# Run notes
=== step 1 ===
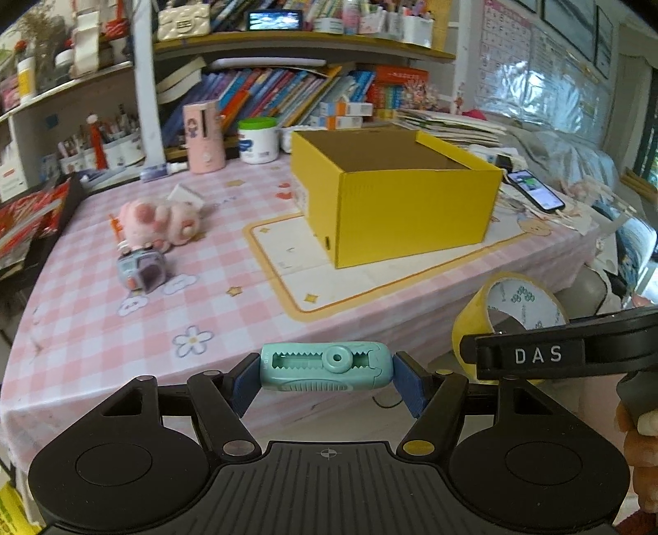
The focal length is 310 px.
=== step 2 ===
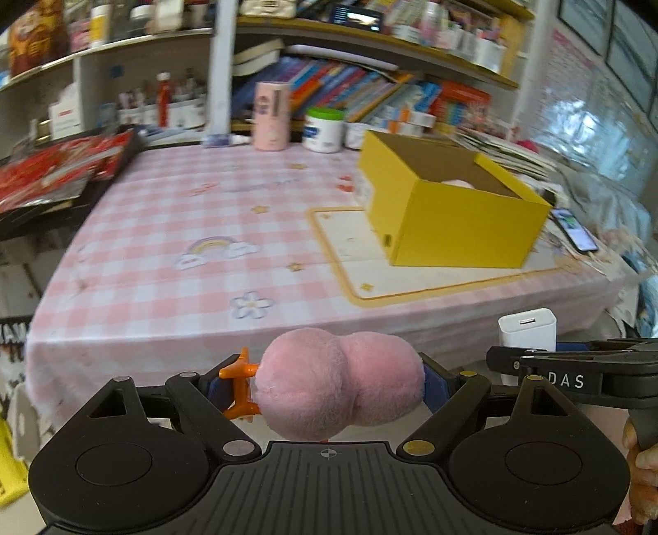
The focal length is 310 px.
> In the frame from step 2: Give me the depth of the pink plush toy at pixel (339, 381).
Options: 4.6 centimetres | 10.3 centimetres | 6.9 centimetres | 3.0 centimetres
10.3 centimetres
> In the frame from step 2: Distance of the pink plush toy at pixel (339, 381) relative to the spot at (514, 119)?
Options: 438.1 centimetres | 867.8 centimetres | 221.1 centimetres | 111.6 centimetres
111.6 centimetres
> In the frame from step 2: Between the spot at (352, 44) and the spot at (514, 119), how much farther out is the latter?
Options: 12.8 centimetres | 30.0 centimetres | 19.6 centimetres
12.8 centimetres
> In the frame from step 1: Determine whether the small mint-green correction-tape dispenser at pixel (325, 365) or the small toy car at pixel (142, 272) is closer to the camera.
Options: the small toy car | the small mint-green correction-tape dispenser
the small mint-green correction-tape dispenser
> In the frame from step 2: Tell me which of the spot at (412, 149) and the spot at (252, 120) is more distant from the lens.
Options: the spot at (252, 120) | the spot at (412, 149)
the spot at (252, 120)
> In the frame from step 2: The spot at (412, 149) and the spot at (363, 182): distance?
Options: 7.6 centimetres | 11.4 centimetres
11.4 centimetres
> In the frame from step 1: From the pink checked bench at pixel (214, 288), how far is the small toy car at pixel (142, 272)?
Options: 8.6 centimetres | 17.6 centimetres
8.6 centimetres
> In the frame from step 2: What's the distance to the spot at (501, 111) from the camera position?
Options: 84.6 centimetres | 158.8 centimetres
84.6 centimetres
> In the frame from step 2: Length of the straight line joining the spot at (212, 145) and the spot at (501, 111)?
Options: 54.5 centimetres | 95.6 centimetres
95.6 centimetres
